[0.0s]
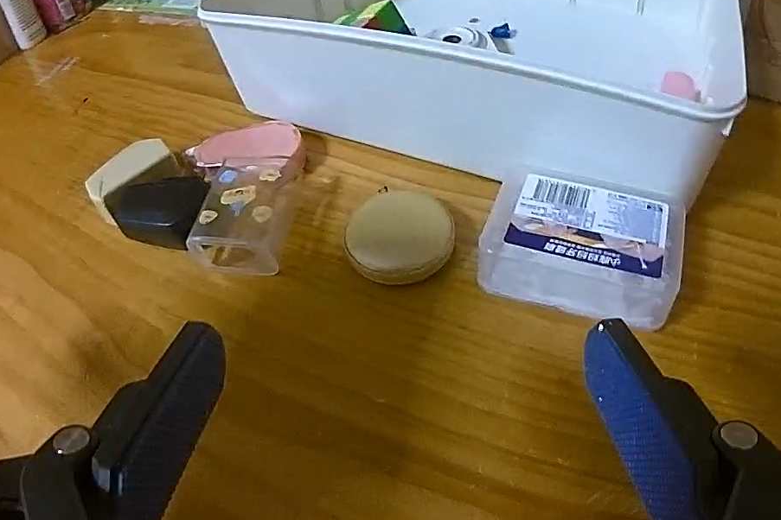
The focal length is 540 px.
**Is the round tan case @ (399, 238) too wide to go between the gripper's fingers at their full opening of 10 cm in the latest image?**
no

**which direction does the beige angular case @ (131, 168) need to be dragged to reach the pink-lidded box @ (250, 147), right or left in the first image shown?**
right

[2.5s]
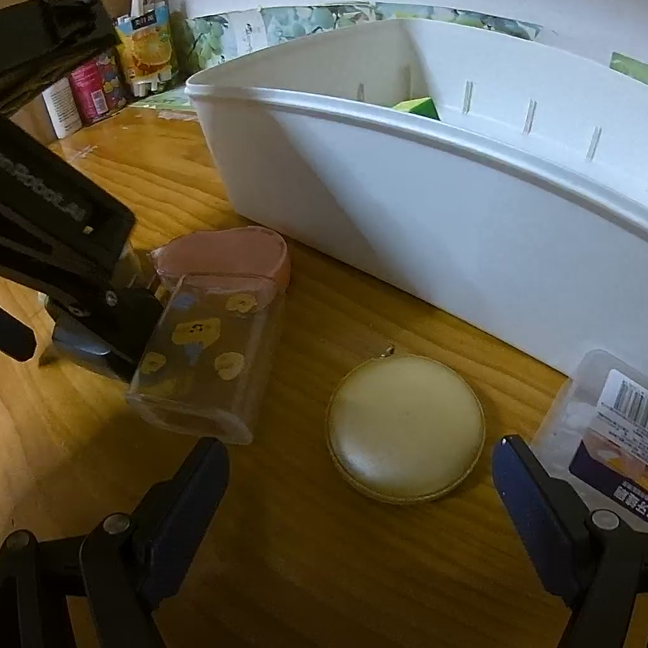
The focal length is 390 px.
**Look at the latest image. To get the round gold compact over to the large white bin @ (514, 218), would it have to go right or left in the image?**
right

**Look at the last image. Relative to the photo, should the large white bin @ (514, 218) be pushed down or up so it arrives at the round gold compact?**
down

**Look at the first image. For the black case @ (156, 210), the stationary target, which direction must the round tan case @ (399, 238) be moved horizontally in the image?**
left

